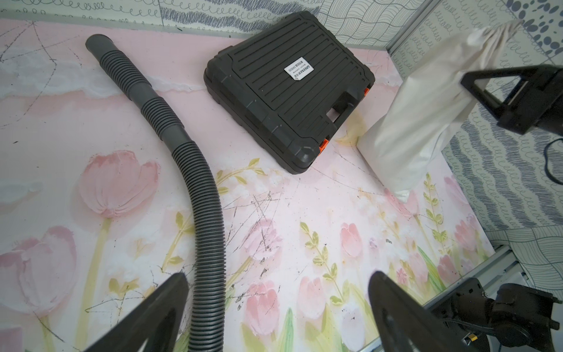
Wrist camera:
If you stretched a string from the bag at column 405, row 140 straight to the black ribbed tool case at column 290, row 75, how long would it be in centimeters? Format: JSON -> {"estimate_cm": 27}
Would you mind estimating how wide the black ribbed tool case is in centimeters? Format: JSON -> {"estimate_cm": 27}
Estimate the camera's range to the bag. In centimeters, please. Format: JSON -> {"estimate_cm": 40}
